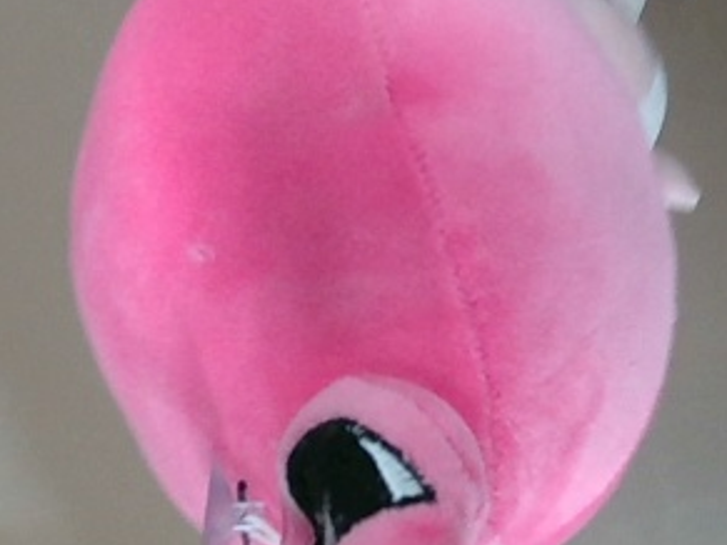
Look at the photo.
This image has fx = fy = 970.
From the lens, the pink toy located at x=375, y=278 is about 15 centimeters away.
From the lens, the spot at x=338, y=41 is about 16 centimeters away.
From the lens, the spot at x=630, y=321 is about 16 centimeters away.
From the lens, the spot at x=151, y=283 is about 17 centimeters away.
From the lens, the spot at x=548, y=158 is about 16 centimeters away.
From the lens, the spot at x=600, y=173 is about 16 centimeters away.
